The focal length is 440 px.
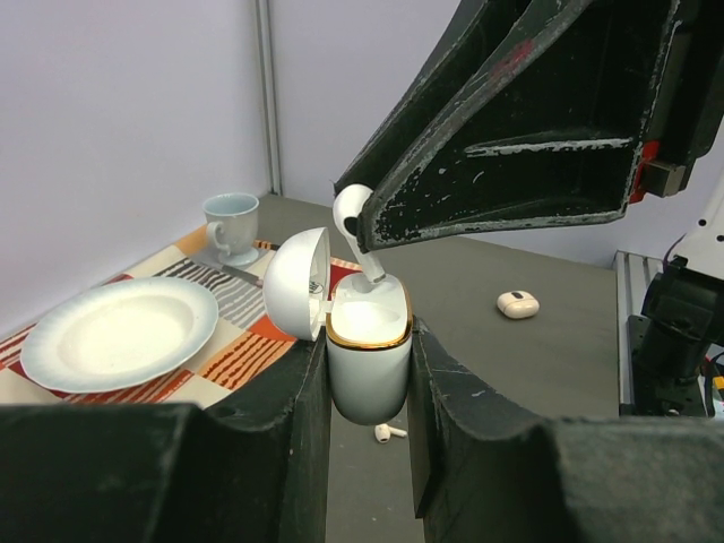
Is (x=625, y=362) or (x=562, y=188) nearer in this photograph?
(x=562, y=188)

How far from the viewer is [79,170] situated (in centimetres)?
61.8

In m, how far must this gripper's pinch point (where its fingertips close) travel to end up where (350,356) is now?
0.044

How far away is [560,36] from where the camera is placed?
11.5 cm

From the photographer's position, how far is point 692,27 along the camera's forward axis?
0.376 feet

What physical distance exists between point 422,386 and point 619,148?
9.1 centimetres

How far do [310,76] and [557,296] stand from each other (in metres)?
0.623

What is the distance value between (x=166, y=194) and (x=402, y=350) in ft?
2.508

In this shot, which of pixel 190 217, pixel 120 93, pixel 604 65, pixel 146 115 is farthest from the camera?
pixel 190 217

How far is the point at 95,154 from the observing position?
2.077ft

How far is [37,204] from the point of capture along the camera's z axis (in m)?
0.579

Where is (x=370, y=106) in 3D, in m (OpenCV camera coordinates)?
(0.005, -0.321, 0.855)

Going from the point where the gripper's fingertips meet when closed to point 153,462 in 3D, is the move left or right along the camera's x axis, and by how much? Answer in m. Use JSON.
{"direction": "left", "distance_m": 0.017}

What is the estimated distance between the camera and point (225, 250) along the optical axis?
0.677m

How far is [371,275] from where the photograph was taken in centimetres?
12.9

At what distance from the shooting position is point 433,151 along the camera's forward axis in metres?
0.117

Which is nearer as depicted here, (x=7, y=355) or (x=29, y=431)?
(x=29, y=431)

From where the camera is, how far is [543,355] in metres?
0.551

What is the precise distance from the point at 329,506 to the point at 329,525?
0.055 feet

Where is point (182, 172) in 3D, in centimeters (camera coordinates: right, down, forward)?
(-33.1, -17.8, 78.6)

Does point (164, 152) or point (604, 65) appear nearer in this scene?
point (604, 65)

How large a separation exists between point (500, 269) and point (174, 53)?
638 mm

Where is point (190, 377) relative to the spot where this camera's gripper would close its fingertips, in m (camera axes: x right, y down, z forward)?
(-0.201, 0.099, 0.347)

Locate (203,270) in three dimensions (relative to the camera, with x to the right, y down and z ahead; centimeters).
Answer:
(-25.6, -0.2, 68.6)

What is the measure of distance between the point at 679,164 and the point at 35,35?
688 mm

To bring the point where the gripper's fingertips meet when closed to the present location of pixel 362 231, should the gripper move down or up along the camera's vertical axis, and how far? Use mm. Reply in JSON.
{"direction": "up", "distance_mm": 31}

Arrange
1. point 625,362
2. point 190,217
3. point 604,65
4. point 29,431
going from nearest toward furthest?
point 29,431
point 604,65
point 625,362
point 190,217
